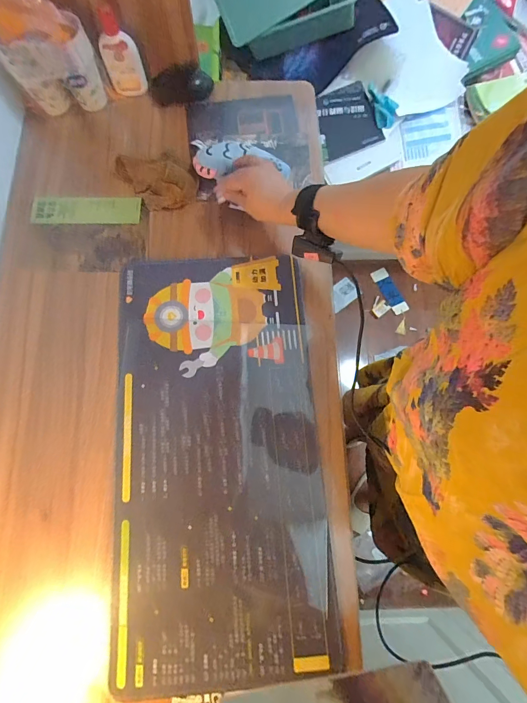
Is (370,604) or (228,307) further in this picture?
(370,604)

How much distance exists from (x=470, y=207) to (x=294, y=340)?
0.334 m

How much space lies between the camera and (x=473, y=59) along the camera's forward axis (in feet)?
3.113

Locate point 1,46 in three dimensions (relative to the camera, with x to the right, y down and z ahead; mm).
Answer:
(-388, -451, 493)

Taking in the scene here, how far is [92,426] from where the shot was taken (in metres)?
0.520

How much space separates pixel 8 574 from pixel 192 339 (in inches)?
15.27

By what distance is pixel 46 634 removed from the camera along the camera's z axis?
2.175ft

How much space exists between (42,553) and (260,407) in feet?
1.141

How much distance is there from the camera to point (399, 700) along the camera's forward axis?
0.345 meters

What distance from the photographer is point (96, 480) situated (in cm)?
49.3

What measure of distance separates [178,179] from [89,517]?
54.1 centimetres

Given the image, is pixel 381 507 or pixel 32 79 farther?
pixel 381 507

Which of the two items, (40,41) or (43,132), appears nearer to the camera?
(40,41)

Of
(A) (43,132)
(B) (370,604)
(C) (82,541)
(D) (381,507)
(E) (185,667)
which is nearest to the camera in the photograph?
(E) (185,667)

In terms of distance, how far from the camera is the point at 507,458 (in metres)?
0.202

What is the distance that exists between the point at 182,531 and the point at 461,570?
13.07 inches

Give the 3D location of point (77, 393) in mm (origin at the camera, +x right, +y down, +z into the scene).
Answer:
(-294, 67, 529)

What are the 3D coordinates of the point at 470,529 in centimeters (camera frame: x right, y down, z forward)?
(15.5, 13.3, 25.0)

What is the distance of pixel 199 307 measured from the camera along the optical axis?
0.530 meters

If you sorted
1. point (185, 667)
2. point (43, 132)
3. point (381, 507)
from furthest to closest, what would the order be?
point (381, 507) → point (43, 132) → point (185, 667)

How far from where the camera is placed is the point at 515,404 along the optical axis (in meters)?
0.192

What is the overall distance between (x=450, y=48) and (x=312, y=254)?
0.997m

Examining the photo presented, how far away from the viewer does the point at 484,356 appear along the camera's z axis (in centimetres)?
21.4
